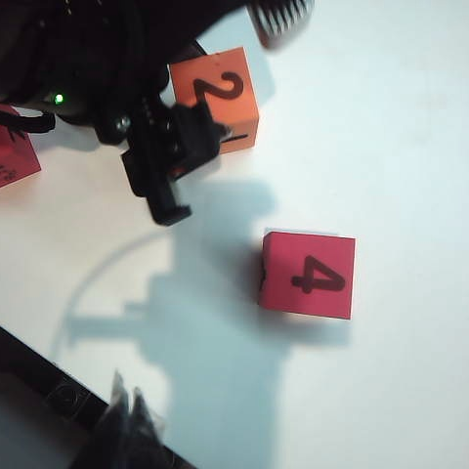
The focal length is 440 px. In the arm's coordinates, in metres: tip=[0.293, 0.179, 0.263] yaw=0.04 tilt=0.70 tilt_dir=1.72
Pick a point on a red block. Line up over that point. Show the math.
Red block: at (309, 268)
Going straight down, the gripper lands at: (191, 329)
Offset right in the image ~ 0.076 m
Offset up in the image ~ 0.042 m
Image right, in the arm's axes = (cos(yaw), sin(yaw)) = (cos(0.04), sin(0.04)) = (0.999, 0.040)
Image up, in the arm's axes = (-sin(yaw), cos(yaw)) = (-0.040, 0.999)
Move = offset right * image right + offset up * image up = 0.076 * (0.999, 0.040) + 0.042 * (-0.040, 0.999) = (0.074, 0.045) m
New position = tip + move = (0.293, 0.179) + (0.074, 0.045) = (0.367, 0.224) m
Length of the move = sqrt(0.074**2 + 0.045**2) = 0.087 m
Already lined up (within 0.02 m)? 0.087 >= 0.02, so no
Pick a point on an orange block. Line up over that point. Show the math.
Orange block: at (216, 78)
Going straight down, the gripper lands at: (191, 329)
Offset right in the image ~ 0.019 m
Offset up in the image ~ 0.162 m
Image right, in the arm's axes = (cos(yaw), sin(yaw)) = (cos(0.04), sin(0.04)) = (0.999, 0.040)
Image up, in the arm's axes = (-sin(yaw), cos(yaw)) = (-0.040, 0.999)
Move = offset right * image right + offset up * image up = 0.019 * (0.999, 0.040) + 0.162 * (-0.040, 0.999) = (0.013, 0.163) m
New position = tip + move = (0.293, 0.179) + (0.013, 0.163) = (0.306, 0.342) m
Length of the move = sqrt(0.013**2 + 0.163**2) = 0.164 m
Already lined up (within 0.02 m)? 0.164 >= 0.02, so no
